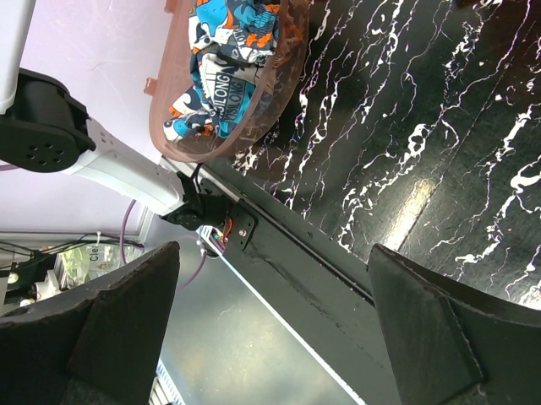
Looking at this photo, what's the depth of the patterned shorts at (x=224, y=51)? (Unit: centimeters) Digits only.
=> 50.7
The spot at pixel (x=51, y=186) is it farther from camera than the spot at pixel (x=41, y=305)?
=> yep
For this image, is the camera closer to the spot at pixel (x=324, y=71) or not, when compared with the spot at pixel (x=437, y=391)?
=> nope
How far does the camera sit from the spot at pixel (x=368, y=143)? (Unit: centimeters) Digits only.
=> 48.2
Is the separation between the spot at pixel (x=455, y=160) and the camera under 60 cm?
=> yep
If I'm looking through this camera, how far away is the spot at pixel (x=461, y=223)? (Unit: centimeters) Digits only.
=> 39.2
